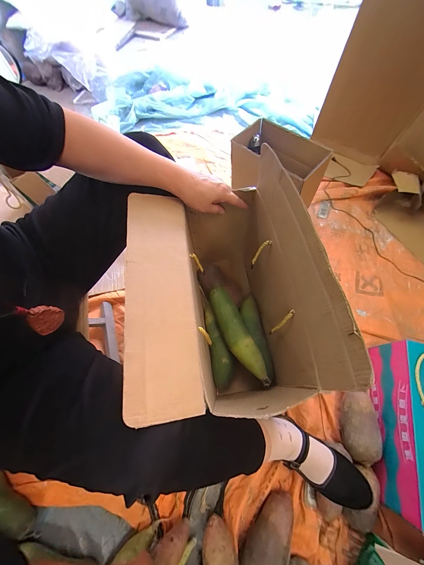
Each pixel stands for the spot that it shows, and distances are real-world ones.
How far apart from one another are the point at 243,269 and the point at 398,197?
71.9 centimetres

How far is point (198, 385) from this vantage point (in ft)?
0.872

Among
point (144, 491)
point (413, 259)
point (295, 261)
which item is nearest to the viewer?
point (144, 491)

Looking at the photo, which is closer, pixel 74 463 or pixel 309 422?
pixel 74 463

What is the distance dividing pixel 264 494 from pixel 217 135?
1.397 metres

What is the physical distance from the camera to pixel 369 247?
78.7cm

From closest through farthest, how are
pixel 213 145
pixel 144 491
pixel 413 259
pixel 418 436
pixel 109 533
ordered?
1. pixel 144 491
2. pixel 418 436
3. pixel 109 533
4. pixel 413 259
5. pixel 213 145

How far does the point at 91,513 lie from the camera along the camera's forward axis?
49.3cm

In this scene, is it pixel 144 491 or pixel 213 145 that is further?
pixel 213 145

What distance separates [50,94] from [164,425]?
2.573 m

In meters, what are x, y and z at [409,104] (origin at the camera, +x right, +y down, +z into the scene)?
(0.778, -0.700, 0.842)

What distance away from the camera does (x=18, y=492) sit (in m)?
0.507

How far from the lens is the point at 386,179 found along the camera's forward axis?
0.888m

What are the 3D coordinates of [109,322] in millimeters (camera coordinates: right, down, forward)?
(-324, 127, 677)

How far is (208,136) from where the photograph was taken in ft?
3.642

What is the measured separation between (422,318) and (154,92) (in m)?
1.700

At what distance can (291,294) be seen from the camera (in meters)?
0.328

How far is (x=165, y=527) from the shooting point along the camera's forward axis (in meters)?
0.472

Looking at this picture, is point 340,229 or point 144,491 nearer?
point 144,491

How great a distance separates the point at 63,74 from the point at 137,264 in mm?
2299

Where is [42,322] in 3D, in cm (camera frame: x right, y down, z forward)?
(-20.2, 4.8, 25.4)

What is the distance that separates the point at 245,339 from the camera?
0.452 meters

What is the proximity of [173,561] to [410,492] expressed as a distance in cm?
46.0
